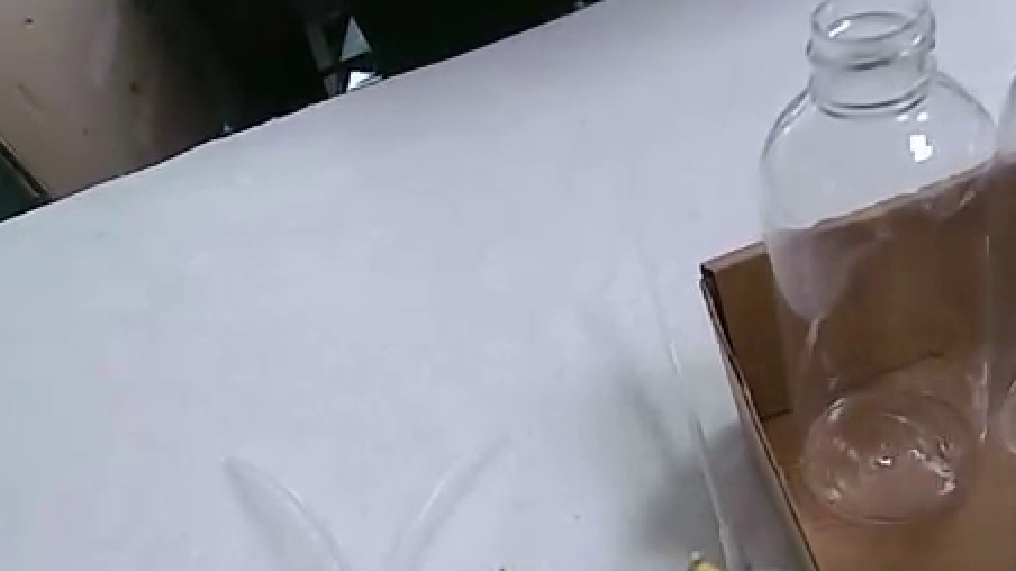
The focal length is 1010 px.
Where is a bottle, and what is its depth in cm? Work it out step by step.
Pixel: (882, 286)
Edge pixels: (766, 248), (982, 257)
Size in the image = √((982 − 766)² + (257 − 248)²) = 216 px
True size ≈ 4.0 cm
Depth = focal length × true size / size in the image = 1010 × 4.0 / 216 = 18.7 cm
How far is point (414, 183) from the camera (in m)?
0.37
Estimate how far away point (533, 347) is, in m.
0.30
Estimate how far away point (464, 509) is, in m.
0.27
